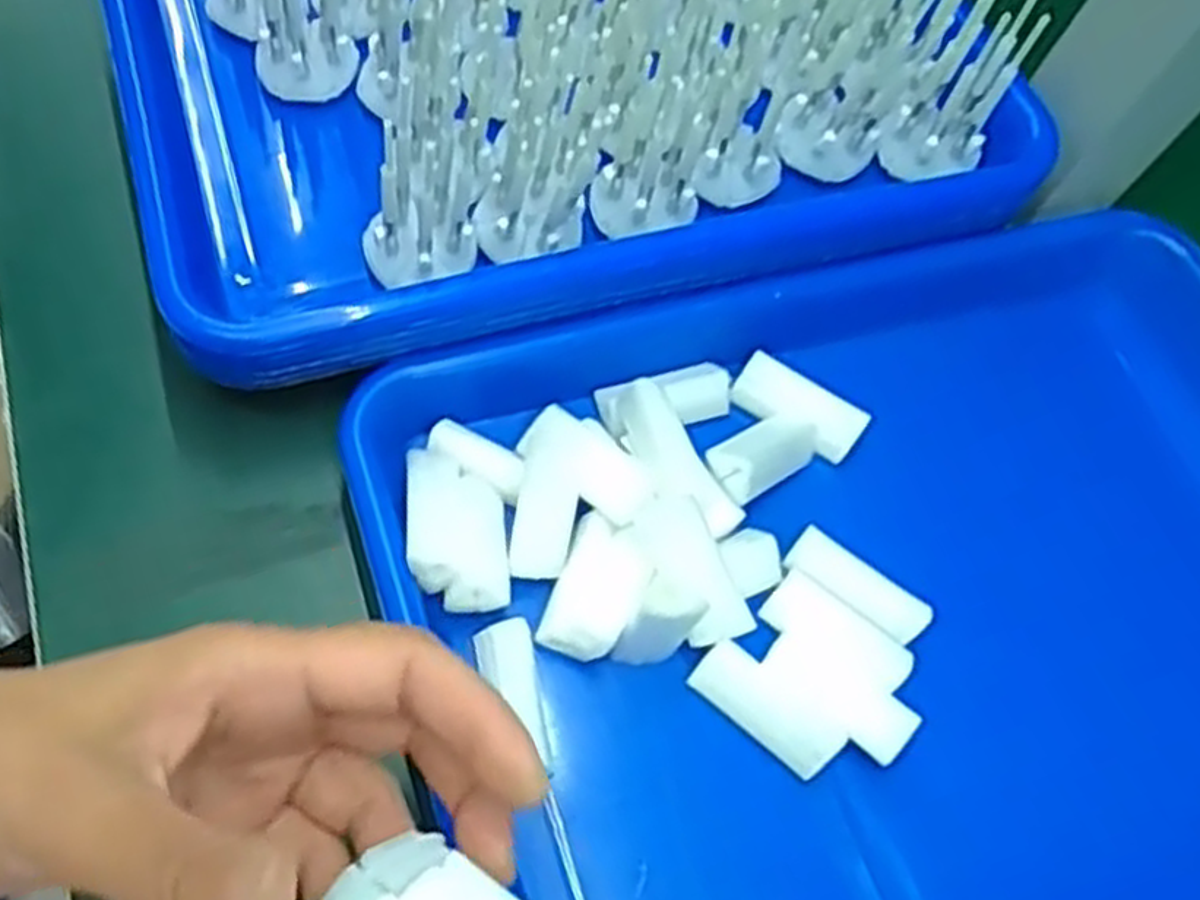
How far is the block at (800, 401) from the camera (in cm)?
37.8
